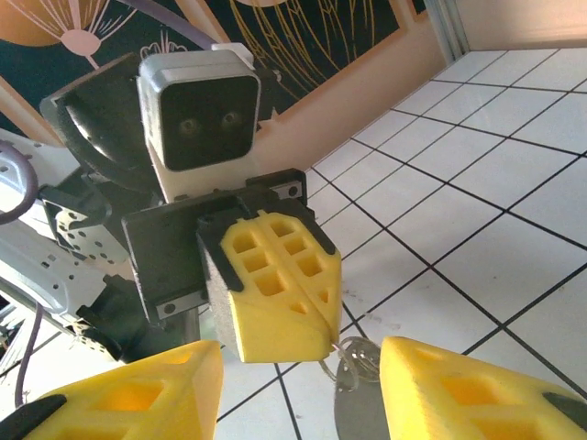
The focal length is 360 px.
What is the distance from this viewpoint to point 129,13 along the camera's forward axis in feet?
1.990

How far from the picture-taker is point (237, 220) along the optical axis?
164 millimetres

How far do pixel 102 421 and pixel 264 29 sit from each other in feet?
2.395

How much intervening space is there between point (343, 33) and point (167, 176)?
0.669 m

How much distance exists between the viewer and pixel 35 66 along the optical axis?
599 mm

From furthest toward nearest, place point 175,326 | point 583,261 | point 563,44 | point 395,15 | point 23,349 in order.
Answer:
point 23,349, point 395,15, point 563,44, point 175,326, point 583,261

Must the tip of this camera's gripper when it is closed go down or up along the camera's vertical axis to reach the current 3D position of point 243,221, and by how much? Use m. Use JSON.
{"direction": "up", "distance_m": 0.035}

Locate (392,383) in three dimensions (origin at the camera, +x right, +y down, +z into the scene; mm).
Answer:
(23, 37, 83)

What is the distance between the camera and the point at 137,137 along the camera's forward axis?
209 mm

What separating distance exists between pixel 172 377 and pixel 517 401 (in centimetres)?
6.2

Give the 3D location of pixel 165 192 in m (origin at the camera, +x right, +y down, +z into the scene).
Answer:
(-0.061, -0.015, 0.173)

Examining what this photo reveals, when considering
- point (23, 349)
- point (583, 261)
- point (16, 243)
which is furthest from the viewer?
point (23, 349)

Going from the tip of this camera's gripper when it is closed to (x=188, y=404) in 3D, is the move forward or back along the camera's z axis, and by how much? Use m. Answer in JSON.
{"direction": "back", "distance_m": 0.025}

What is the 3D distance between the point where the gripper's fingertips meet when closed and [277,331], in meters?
0.040

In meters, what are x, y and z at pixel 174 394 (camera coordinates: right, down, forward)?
(-0.021, 0.030, 0.064)

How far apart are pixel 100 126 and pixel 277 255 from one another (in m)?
0.132

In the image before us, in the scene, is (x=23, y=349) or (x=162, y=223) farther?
(x=23, y=349)

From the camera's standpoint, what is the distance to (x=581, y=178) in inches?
14.28

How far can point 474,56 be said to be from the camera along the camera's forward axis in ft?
2.303

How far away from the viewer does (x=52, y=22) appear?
583 mm

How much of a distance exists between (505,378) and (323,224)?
0.496 metres

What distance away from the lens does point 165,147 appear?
0.496 feet

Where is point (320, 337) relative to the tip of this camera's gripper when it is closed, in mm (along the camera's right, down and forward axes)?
(8, 6, 36)

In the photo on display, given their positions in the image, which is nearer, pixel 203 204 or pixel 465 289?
pixel 203 204

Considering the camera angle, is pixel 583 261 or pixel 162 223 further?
pixel 583 261

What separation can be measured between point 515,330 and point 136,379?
31.0 cm

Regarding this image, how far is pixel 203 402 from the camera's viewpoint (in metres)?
0.077
